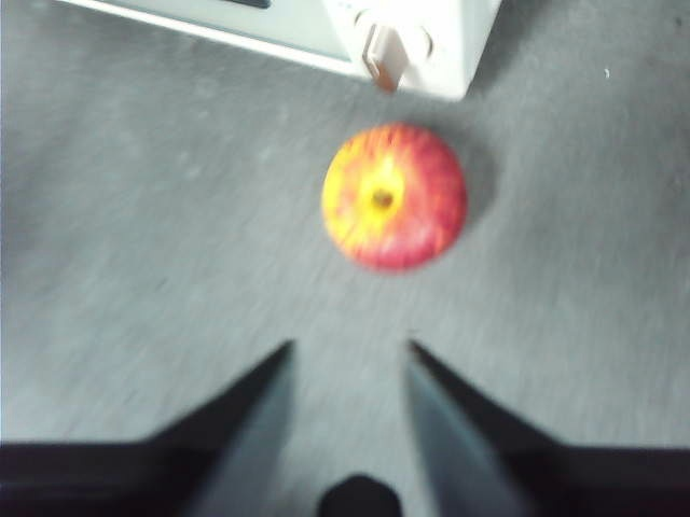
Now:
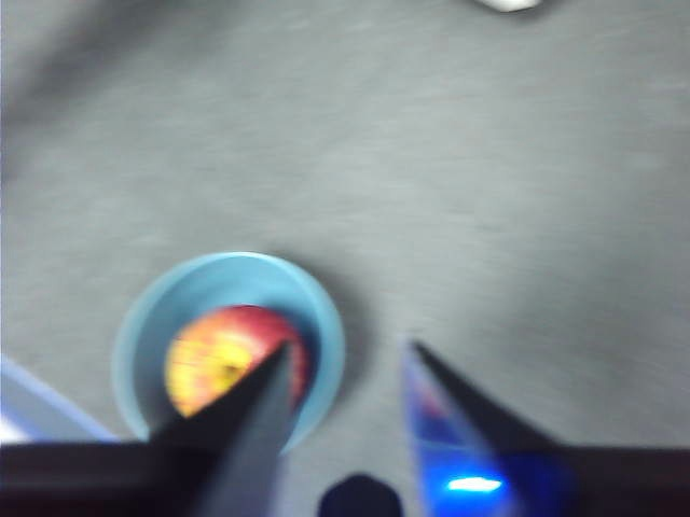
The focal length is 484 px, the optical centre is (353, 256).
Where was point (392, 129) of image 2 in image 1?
[335, 297]
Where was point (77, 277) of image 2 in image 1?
out of view
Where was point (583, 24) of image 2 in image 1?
[568, 70]
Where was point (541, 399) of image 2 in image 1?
out of view
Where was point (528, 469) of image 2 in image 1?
on the gripper
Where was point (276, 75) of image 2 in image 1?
[185, 253]
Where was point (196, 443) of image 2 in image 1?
on the gripper
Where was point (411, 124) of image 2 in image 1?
[356, 285]
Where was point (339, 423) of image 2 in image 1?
out of view
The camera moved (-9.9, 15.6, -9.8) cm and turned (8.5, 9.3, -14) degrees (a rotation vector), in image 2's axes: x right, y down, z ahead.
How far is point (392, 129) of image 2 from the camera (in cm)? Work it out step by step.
Same point in image 1: (335, 297)
Lens distortion: small
With the camera's turn undone = (335, 297) rotated by (-8.5, -9.3, 14) degrees = (235, 356)
Disparity in y = 356 − 129 = 227 px
Pixels from centre = 356 − 256 = 100 px
Depth = (focal length × move down − pixels from centre × move ahead) ÷ disparity = (484 × 15.6 − 100 × (-9.8)) ÷ 227 = (7550.4 − (-980)) ÷ 227 = 8530.4 ÷ 227 = 37.6 cm
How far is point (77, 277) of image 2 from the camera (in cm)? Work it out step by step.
Same point in image 1: out of view, so can't triangulate
Depth ≈ 34.5 cm
